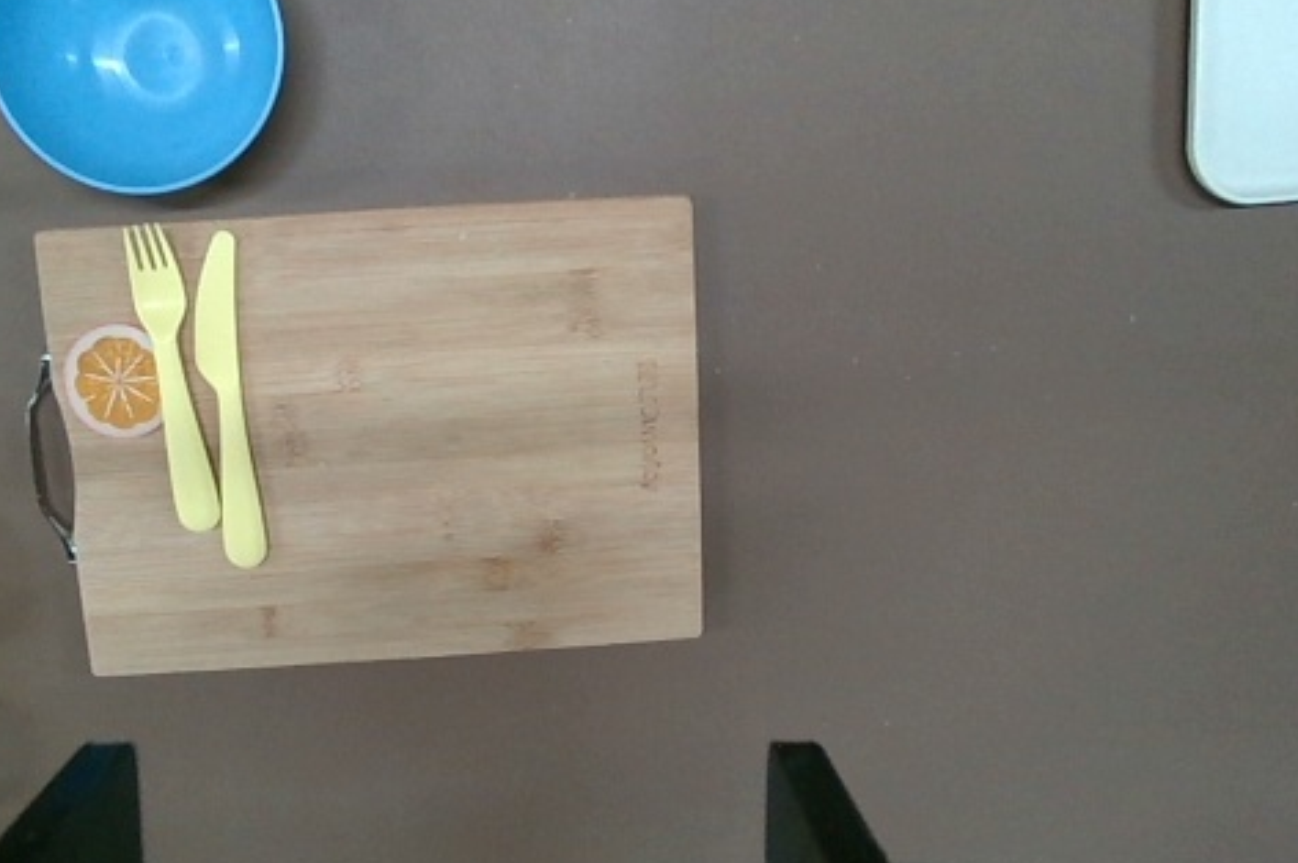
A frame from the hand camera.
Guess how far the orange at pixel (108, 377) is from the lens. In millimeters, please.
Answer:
535 mm
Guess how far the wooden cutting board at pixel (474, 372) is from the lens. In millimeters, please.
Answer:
544 mm
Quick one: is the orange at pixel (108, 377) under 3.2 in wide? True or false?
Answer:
true
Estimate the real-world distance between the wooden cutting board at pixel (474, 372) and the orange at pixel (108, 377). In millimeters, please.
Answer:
184 mm
